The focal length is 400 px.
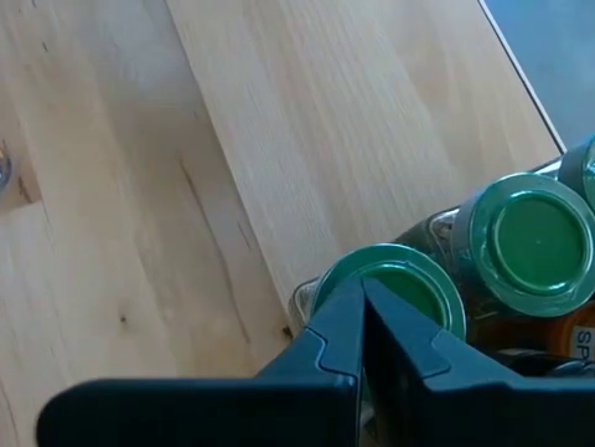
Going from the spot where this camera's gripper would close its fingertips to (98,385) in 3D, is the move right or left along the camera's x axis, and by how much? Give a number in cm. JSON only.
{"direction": "left", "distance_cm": 3.5}

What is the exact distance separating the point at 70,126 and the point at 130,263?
0.339 feet

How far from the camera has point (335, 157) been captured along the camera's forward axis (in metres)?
0.23

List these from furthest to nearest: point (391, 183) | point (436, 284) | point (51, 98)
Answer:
point (51, 98), point (391, 183), point (436, 284)

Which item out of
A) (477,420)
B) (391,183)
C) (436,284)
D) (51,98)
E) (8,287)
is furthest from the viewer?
(51,98)

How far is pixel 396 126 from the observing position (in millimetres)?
239

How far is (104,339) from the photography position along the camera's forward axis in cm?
24.7

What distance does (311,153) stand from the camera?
0.762 ft

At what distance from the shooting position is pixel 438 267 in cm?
11.2

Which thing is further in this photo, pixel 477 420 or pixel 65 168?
pixel 65 168

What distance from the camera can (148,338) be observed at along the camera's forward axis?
0.814 feet

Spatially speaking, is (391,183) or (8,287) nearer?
(391,183)

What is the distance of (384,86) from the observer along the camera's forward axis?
0.802 feet

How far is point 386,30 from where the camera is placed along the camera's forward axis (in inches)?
9.98

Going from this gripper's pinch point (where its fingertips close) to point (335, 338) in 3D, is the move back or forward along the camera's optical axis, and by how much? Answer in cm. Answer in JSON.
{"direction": "back", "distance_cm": 3.9}

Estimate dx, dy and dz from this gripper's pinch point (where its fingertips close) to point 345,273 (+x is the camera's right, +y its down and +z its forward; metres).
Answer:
(-0.004, -0.005, 0.005)

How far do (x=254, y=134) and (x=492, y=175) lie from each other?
0.14 m

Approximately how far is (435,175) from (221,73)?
5.56 inches

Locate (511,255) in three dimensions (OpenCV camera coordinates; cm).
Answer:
(6.4, 0.9, 11.5)

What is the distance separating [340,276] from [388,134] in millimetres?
148

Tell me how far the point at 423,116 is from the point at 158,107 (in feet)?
0.58

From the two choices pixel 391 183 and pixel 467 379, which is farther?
pixel 391 183

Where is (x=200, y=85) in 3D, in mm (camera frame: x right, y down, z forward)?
(-57, -81, 239)

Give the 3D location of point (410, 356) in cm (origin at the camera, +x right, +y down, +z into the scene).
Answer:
(1.8, 2.1, 6.2)

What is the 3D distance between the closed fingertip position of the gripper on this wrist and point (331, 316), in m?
0.03

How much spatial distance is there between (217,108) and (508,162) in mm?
178

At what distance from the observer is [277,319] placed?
0.833 feet
